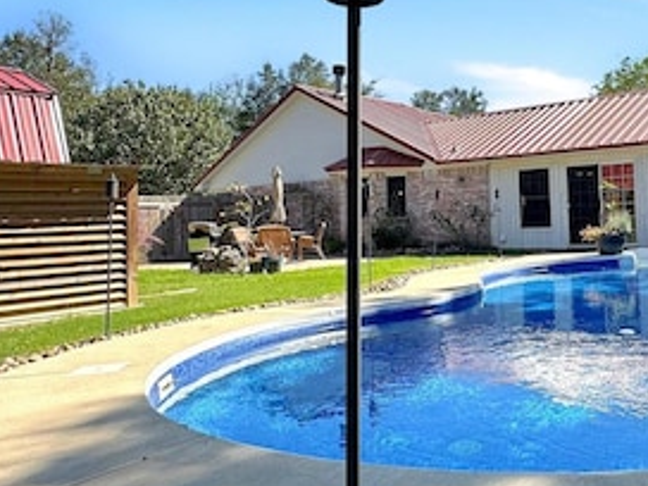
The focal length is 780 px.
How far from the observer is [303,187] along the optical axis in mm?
23991

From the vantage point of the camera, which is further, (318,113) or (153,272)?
(318,113)

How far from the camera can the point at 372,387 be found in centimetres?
709

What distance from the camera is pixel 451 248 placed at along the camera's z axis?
2116 cm

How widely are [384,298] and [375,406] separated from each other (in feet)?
14.3

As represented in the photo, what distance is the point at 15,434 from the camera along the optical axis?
4.68 metres

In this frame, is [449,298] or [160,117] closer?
[449,298]

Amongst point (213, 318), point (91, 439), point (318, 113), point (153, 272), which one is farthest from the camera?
point (318, 113)

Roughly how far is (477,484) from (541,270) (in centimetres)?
1245

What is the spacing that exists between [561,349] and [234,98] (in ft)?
167

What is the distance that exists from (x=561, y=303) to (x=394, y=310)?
3.22 meters

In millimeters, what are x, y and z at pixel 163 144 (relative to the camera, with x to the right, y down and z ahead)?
(-6547, -4005, 35923)

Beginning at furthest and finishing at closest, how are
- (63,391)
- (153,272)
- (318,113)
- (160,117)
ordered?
(160,117), (318,113), (153,272), (63,391)

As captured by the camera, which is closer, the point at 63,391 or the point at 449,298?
the point at 63,391

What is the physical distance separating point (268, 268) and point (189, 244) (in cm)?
732

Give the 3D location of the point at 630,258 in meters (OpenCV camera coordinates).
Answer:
(6.24, 0.29, 15.12)

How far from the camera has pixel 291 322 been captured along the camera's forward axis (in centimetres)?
889

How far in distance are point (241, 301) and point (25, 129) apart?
374 centimetres

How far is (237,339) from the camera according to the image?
8.14 meters

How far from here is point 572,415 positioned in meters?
5.42

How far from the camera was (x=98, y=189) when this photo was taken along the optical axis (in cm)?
1184

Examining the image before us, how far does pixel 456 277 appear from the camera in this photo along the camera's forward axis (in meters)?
13.2

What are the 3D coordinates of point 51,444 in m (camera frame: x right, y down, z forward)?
(-1.44, 1.11, 4.42)
